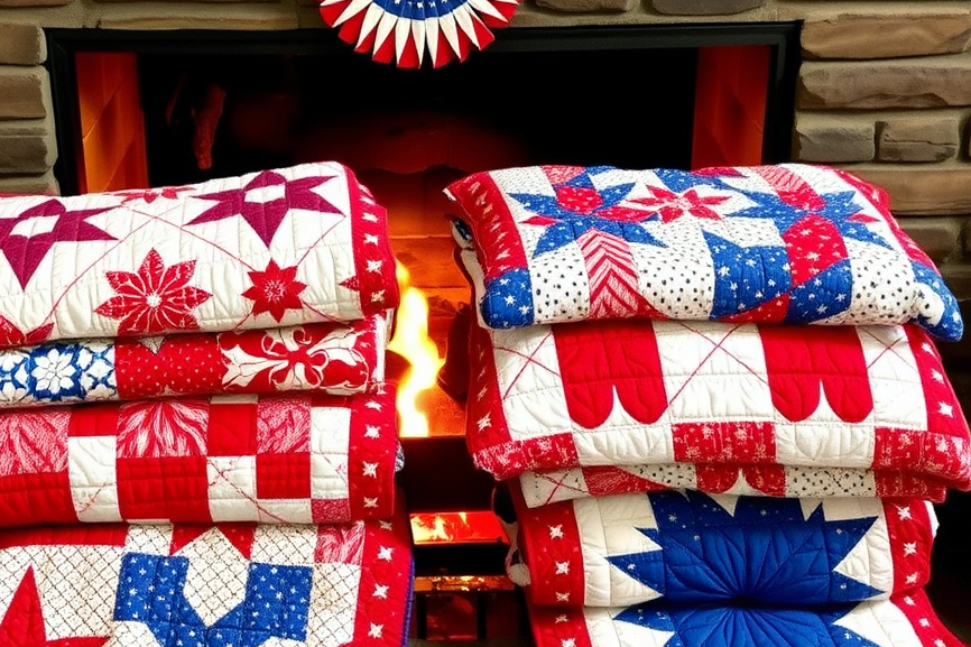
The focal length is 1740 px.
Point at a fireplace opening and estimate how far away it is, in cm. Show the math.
Position in the image: (409, 175)
Edges: (59, 145), (779, 159)
Apparent size = √((779 − 59)² + (159 − 145)²) = 720 px
Physical size ≈ 103.3 cm
Distance = focal length × physical size ÷ apparent size = 1740 × 103.3 ÷ 720 = 249.6 cm
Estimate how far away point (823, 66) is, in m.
2.23
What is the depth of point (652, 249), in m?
1.93
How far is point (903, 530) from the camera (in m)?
1.97
